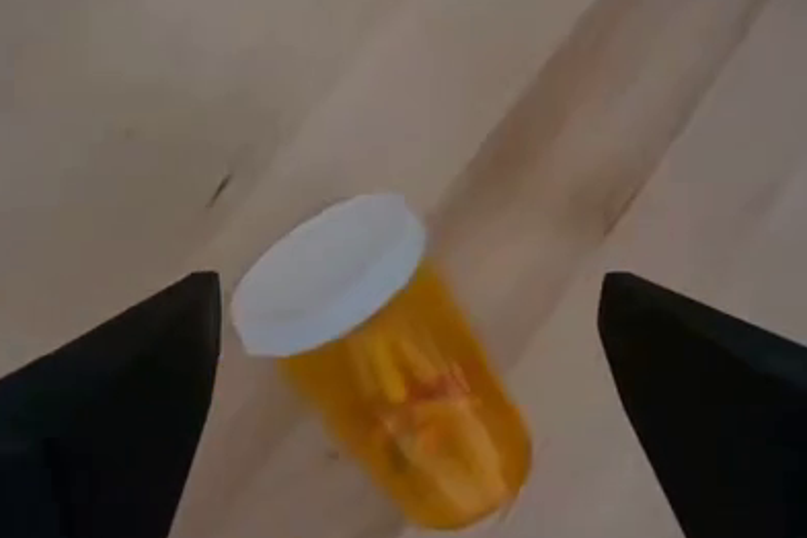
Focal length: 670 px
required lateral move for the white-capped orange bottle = left
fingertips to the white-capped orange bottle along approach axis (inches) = 0.5
